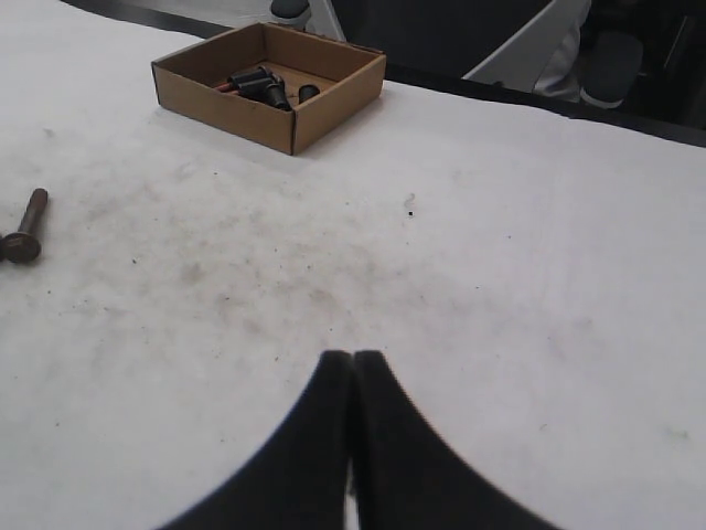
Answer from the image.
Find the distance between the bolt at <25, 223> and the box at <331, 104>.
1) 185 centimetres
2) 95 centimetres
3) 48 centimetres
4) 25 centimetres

4

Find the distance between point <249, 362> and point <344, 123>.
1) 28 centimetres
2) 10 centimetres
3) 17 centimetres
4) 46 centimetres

1

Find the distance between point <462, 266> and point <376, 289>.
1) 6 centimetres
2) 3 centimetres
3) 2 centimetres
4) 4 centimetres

1

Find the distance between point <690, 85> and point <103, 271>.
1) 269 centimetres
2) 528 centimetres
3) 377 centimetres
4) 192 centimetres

4

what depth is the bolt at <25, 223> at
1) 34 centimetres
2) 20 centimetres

1

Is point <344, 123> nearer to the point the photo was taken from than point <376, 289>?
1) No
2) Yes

1

